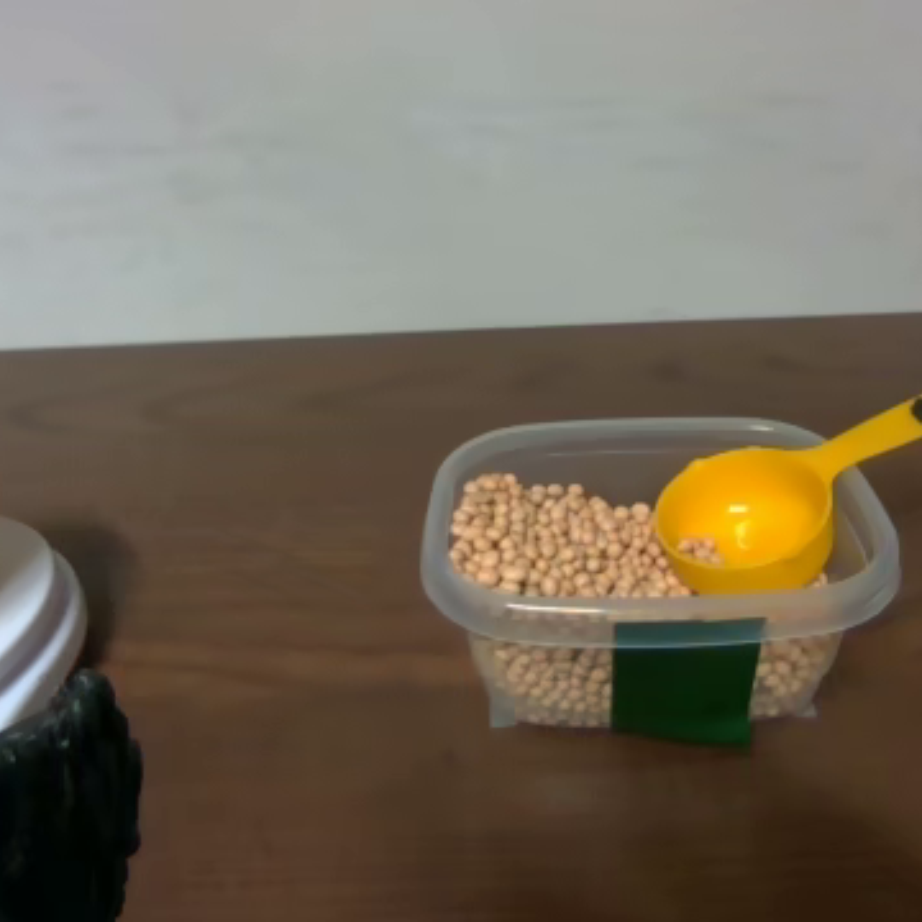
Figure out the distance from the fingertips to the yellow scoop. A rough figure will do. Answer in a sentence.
I estimate 243 millimeters.

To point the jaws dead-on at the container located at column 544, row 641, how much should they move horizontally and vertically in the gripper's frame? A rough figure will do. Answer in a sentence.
Move 4 millimeters right and 84 millimeters down.

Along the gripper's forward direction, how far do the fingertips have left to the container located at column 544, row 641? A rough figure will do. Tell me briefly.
Roughly 134 millimeters ahead of the tips.

